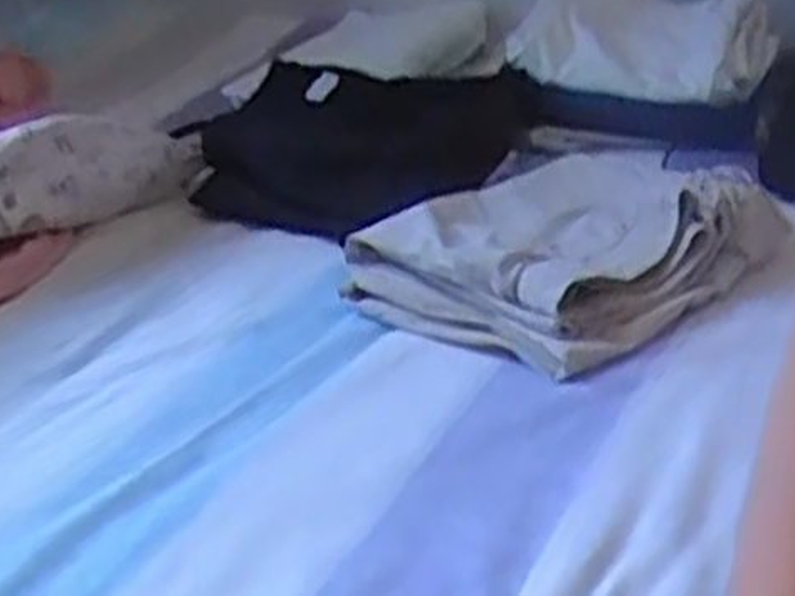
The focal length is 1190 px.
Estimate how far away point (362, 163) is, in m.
1.078
